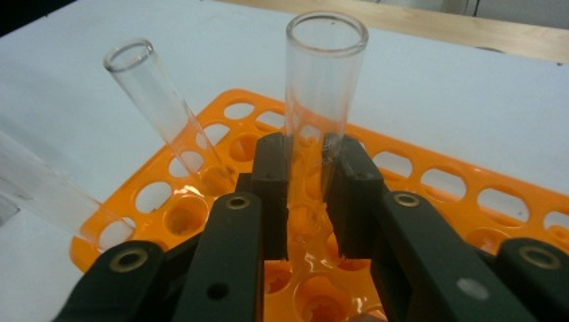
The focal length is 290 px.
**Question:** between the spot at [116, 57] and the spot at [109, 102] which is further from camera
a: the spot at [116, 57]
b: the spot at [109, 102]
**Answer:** b

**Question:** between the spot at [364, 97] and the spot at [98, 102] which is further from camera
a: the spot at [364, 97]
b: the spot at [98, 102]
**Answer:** b

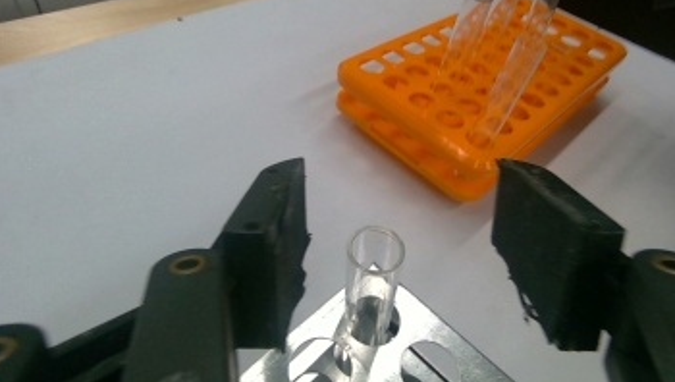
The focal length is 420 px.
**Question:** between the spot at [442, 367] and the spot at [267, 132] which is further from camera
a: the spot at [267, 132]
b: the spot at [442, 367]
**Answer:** a

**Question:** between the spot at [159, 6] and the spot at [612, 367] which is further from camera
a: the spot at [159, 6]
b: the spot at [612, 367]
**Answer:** a

